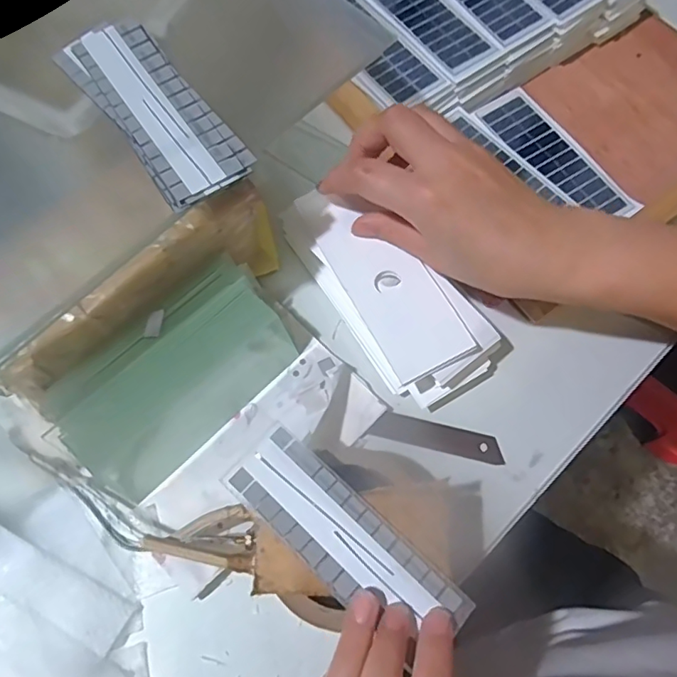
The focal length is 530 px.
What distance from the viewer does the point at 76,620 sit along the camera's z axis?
28.4cm

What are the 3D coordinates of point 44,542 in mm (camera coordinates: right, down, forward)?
(-164, 114, 295)

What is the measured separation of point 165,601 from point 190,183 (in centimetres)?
23.1

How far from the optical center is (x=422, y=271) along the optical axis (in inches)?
13.23

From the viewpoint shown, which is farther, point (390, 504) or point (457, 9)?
point (457, 9)

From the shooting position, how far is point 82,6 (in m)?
0.334

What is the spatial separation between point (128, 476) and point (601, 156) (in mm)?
416

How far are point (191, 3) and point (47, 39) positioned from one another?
0.091 meters

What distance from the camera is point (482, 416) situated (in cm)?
34.7

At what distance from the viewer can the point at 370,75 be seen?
40.7 centimetres

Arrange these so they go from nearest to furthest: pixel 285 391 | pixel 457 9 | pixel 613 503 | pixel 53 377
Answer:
pixel 53 377
pixel 285 391
pixel 457 9
pixel 613 503

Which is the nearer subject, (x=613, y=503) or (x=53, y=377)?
(x=53, y=377)

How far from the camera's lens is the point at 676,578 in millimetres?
1005

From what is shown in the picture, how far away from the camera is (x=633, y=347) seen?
364 millimetres

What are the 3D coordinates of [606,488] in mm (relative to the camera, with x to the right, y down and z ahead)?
(550, 307, 1084)

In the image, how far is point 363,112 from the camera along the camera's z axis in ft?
1.356

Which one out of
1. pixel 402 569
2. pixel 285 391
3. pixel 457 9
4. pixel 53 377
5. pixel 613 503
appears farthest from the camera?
pixel 613 503

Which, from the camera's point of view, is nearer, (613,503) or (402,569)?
(402,569)

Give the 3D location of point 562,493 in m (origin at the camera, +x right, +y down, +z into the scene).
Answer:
(0.455, 0.316, 1.072)

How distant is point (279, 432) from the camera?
284mm

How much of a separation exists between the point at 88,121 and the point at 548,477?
1.130 ft

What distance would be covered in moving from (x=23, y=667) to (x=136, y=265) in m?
0.216

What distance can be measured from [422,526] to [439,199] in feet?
0.566
